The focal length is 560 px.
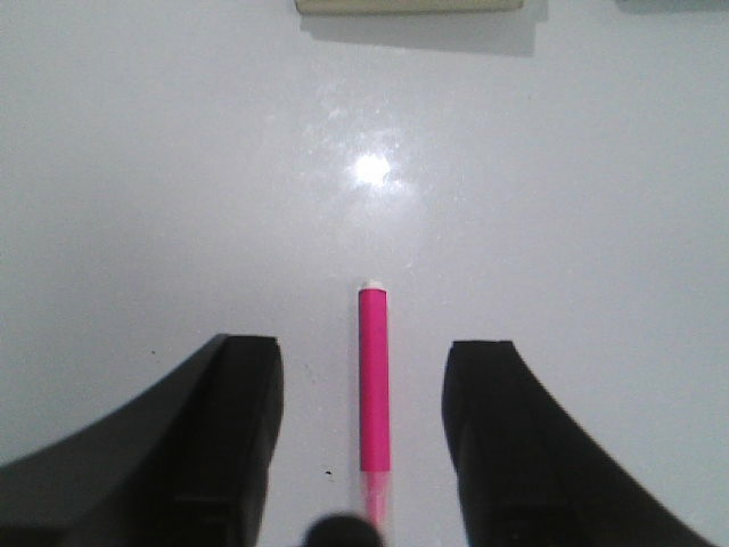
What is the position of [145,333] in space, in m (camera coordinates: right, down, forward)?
(-0.126, 0.049, 0.322)

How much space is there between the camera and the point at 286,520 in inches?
11.22

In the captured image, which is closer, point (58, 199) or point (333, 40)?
point (58, 199)

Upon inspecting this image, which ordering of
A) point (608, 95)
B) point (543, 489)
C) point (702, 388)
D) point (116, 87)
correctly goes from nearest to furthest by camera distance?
point (543, 489) < point (702, 388) < point (608, 95) < point (116, 87)

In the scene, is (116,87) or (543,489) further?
(116,87)

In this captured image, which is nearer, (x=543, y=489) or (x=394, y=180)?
(x=543, y=489)

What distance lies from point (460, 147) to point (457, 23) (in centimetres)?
9.4

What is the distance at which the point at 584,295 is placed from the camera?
0.311 m

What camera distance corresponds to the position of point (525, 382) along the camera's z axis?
0.099 meters

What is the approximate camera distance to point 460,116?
0.354 meters

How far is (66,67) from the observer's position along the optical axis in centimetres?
39.0

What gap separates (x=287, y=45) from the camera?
383 millimetres

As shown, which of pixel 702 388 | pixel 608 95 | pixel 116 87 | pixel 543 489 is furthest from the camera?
pixel 116 87

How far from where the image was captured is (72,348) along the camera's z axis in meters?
0.323

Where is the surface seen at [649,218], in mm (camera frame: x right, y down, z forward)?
(163, -17, 323)

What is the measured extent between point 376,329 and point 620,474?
22.6cm

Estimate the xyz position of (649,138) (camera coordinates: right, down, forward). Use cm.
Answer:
(17.1, -6.6, 33.9)

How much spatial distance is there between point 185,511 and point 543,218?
288 millimetres

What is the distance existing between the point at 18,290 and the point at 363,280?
207 mm

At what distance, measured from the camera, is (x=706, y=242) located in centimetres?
31.5

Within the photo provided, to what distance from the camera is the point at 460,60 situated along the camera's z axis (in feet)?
1.208

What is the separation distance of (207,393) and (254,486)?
19 mm

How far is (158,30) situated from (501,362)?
0.379m
